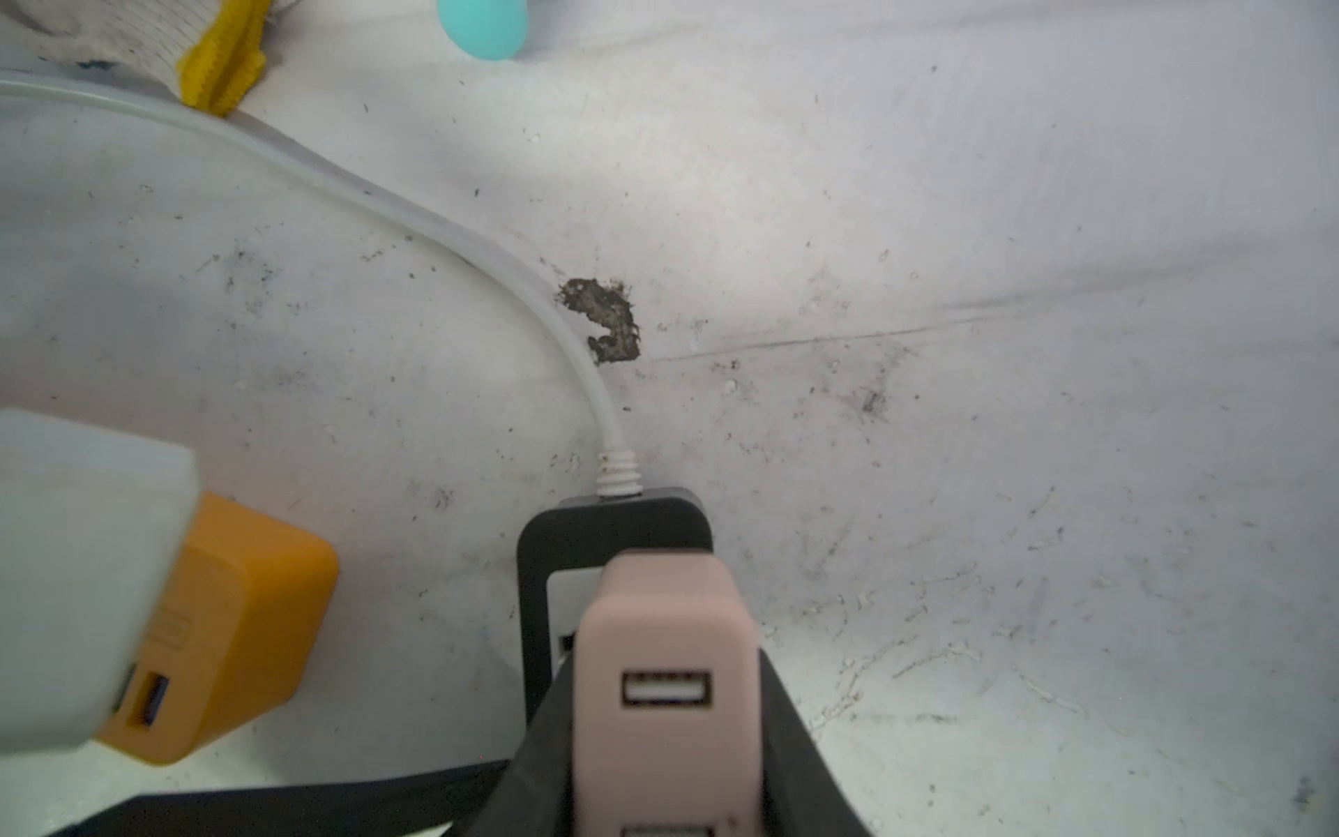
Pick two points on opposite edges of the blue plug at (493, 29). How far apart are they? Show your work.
Physical span ~ 2.4 cm
Edges: (445, 29), (527, 29)
Apparent span = 527 - 445 = 82 px
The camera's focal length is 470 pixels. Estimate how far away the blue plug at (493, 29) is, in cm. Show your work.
Distance from the camera = focal length * physical span / apparent span = 470 * 2.4 / 82 = 13.8 cm
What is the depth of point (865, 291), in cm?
15.2
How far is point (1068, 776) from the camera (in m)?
0.14
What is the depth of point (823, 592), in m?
0.14
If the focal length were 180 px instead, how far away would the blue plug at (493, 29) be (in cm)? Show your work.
Distance from the camera = focal length * physical span / apparent span = 180 * 2.4 / 82 = 5.3 cm
